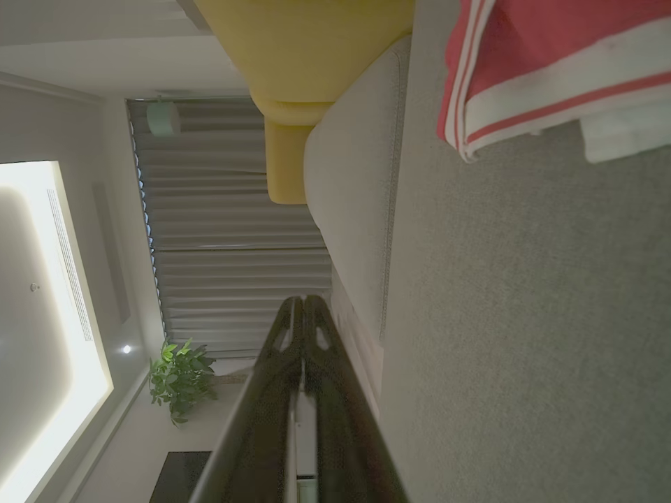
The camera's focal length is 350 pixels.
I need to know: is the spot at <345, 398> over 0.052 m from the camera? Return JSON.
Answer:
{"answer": true}
